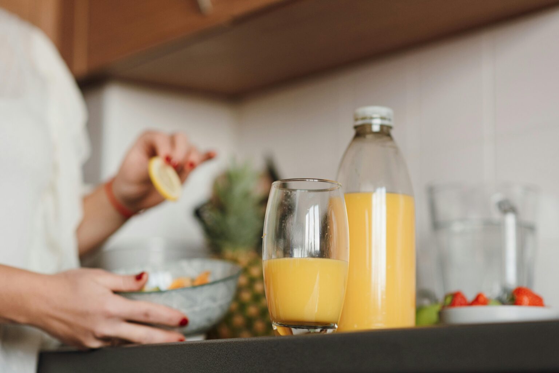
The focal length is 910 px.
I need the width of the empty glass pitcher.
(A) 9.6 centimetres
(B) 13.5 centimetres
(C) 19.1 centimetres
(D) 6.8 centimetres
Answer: B
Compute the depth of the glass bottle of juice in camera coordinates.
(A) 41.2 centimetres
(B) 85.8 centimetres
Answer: B
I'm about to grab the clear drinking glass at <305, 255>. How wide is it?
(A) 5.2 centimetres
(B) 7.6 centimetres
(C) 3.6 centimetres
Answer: B
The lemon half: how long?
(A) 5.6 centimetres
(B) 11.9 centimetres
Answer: A
